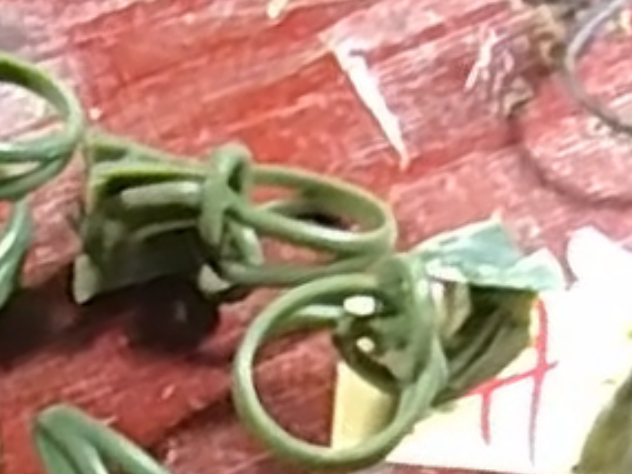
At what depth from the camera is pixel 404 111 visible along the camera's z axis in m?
0.24

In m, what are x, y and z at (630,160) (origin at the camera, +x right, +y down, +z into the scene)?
(0.050, -0.012, 0.238)

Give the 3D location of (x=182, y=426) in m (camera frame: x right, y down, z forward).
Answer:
(-0.019, 0.027, 0.212)

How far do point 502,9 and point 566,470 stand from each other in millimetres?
83

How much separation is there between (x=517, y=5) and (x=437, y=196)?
41 millimetres

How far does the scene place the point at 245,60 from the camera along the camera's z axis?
248 millimetres

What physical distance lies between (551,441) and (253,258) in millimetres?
49

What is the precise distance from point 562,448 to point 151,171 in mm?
69

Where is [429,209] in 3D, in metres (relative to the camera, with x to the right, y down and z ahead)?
(0.017, -0.004, 0.232)

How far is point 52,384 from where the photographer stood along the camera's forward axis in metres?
0.21

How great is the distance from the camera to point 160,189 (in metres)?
0.21

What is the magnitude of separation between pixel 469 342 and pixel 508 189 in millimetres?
33

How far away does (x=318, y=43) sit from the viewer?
9.83 inches

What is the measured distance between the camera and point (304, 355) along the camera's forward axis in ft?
0.71

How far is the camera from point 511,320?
212 millimetres

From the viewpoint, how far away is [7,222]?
0.21 meters

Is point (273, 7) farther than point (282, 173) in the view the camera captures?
Yes

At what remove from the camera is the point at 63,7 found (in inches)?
9.96

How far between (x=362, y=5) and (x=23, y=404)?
9.1cm
